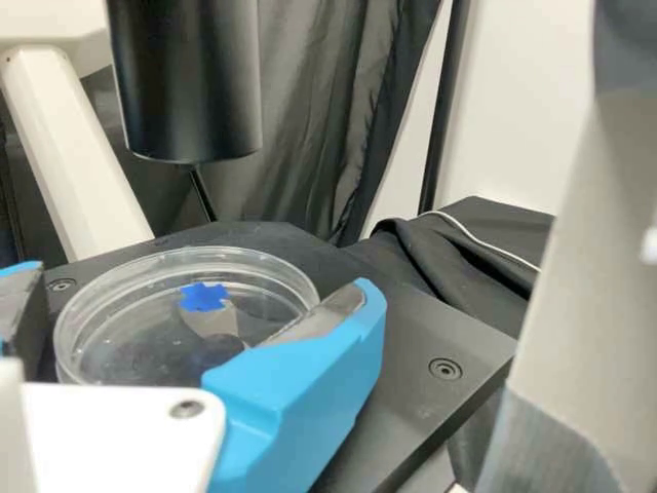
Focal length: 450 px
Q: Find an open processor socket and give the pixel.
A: This image doesn't seem to have an open processor socket in it.
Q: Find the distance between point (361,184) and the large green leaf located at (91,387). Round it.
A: I can't answer that: there isn't a large green leaf in the photo.
Q: Quick one: depth of point (374,193)? No need to be exact.
A: 1197mm
